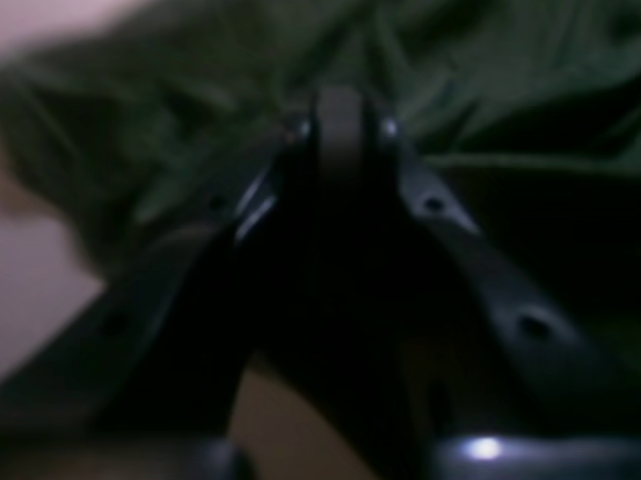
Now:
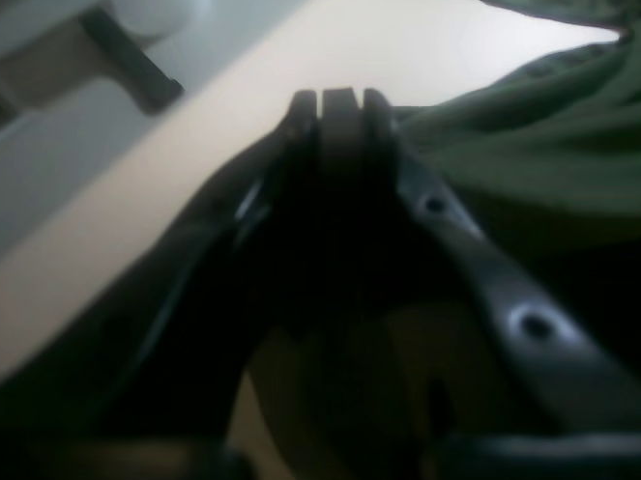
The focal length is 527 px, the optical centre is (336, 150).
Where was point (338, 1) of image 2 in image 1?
out of view
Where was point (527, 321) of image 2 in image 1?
on the gripper
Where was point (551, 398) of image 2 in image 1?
on the gripper
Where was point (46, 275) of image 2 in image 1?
out of view
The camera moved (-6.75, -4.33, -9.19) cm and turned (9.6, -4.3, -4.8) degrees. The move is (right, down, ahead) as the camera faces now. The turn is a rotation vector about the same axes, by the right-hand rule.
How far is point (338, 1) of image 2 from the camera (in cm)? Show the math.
In image 1: out of view, so can't triangulate
Depth ~ 44.4 cm
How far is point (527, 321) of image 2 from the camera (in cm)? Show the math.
In image 1: it moves with the camera, so can't triangulate
Depth ~ 6.2 cm
